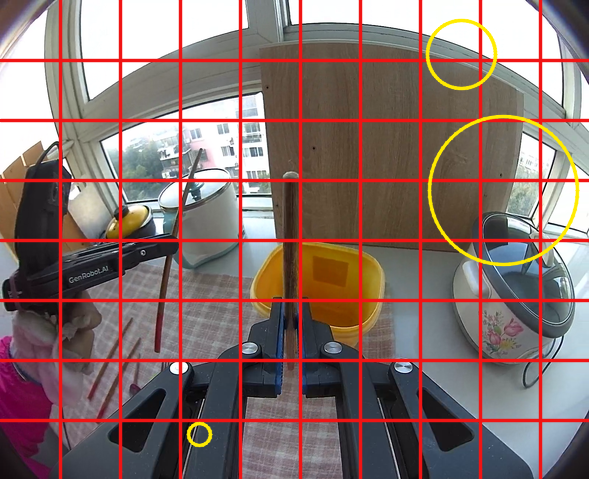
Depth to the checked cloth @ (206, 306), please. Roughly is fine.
40 centimetres
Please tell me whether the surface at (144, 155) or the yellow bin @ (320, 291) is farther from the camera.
The surface at (144, 155)
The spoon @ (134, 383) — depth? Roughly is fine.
28 centimetres
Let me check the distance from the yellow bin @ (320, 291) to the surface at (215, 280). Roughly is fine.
22 centimetres
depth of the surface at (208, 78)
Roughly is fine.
35 centimetres
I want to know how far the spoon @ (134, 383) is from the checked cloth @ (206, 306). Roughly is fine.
22 centimetres
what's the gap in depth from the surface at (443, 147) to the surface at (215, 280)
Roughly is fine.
12 centimetres
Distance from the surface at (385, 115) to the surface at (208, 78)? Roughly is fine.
36 centimetres
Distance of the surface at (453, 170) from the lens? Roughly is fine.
34 centimetres
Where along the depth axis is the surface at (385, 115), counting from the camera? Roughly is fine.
32 centimetres
